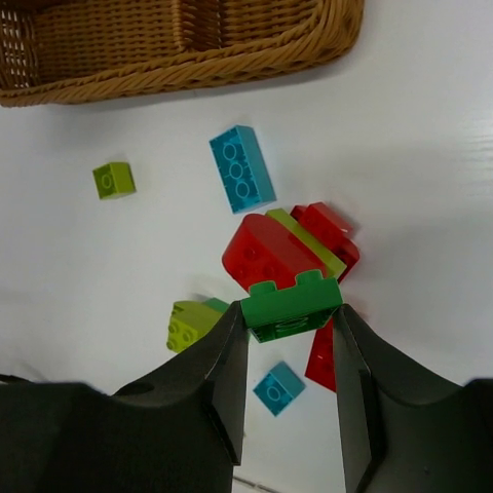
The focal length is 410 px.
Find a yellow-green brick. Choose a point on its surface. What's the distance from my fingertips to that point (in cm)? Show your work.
Where the fingertips would meet: at (291, 310), depth ≈ 14.9 cm
Yellow-green brick: at (334, 264), depth ≈ 26.2 cm
Ahead = object depth − fingertip depth = 26.2 − 14.9 = 11.3 cm
Right of the fingertips ≈ 2.6 cm
Down from the fingertips ≈ -1.3 cm
Straight-line distance = √(ahead² + right² + down²) = √(11.3² + 2.6² + (-1.3)²) = 11.7 cm
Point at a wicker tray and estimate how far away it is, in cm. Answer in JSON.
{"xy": [43, 50], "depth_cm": 42.9}
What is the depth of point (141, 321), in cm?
44.9
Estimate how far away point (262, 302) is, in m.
0.138
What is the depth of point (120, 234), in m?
0.437
